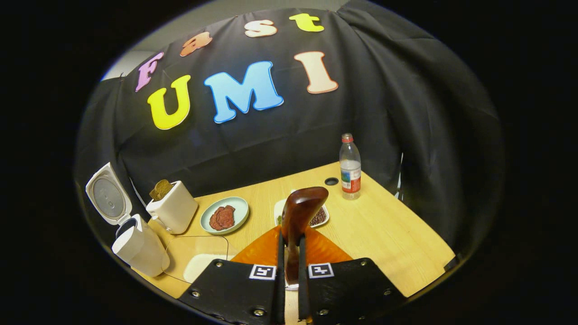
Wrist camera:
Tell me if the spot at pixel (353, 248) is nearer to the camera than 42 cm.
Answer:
Yes
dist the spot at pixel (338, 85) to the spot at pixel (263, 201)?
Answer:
Roughly 0.727 m
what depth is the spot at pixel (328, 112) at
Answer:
Roughly 0.681 m
